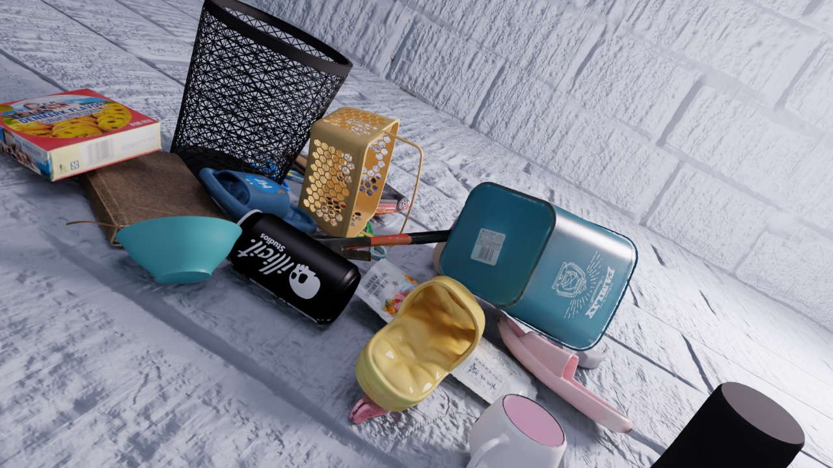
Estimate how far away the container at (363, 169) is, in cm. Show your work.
Edges: (352, 107), (352, 237)
Actual span parallel to the image plane ≈ 19.8 cm
Span in pixels = 237 - 107 = 130 px
Focal length ≈ 600 px
Distance from the camera = focal length × actual span / span in pixels = 600 × 19.8 / 130 = 91.4 cm
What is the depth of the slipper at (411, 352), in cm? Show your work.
Edges: (366, 395), (470, 292)
Actual span parallel to the image plane ≈ 16.5 cm
Span in pixels = √((470 - 366)² + (395 - 292)²) = 146 px
Distance from the camera = focal length × actual span / span in pixels = 600 × 16.5 / 146 = 67.8 cm
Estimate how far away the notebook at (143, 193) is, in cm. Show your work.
Edges: (78, 176), (225, 218)
Actual span parallel to the image plane ≈ 18.3 cm
Span in pixels = √((225 - 78)² + (218 - 176)²) = 153 px
Distance from the camera = focal length × actual span / span in pixels = 600 × 18.3 / 153 = 71.8 cm
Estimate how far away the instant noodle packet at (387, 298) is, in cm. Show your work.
Edges: (371, 267), (534, 399)
Actual span parallel to the image plane ≈ 27.4 cm
Span in pixels = √((534 - 371)² + (399 - 267)²) = 210 px
Distance from the camera = focal length × actual span / span in pixels = 600 × 27.4 / 210 = 78.3 cm
